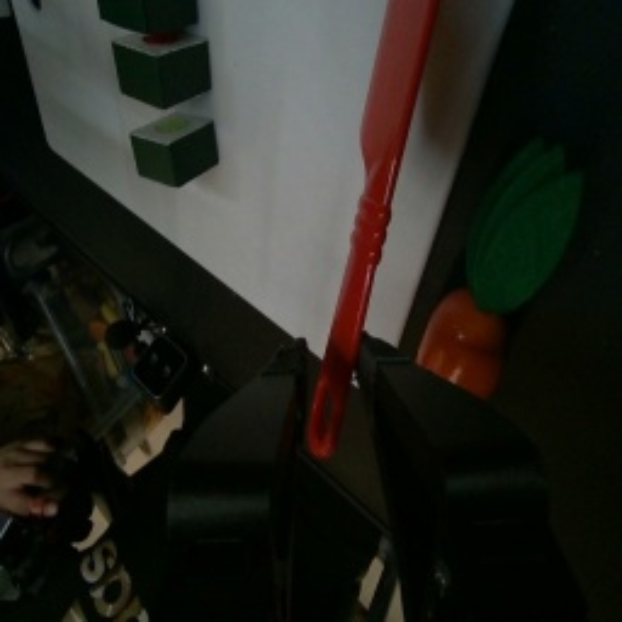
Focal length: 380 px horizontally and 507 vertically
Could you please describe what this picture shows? The picture shows a black gripper holding a red knife-like utensil, with dark green blocks on a white board, an orange toy carrot with green leaves to the right, and assorted clutter at the lower left.
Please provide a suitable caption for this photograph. A robotic gripper holds a red plastic utensil above a white board beside a toy carrot.
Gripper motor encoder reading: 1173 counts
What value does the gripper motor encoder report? The gripper motor encoder reports 1173 counts.
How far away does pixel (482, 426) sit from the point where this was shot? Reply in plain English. Judging by eye, pixel (482, 426) is 0.080m from the camera.
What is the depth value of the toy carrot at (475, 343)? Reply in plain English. From where the picture was taken, the toy carrot at (475, 343) is about 0.169m away.
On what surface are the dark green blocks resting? A white board
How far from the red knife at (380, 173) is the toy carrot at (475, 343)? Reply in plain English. distance from the toy carrot at (475, 343) to the red knife at (380, 173) is roughly 0.086m
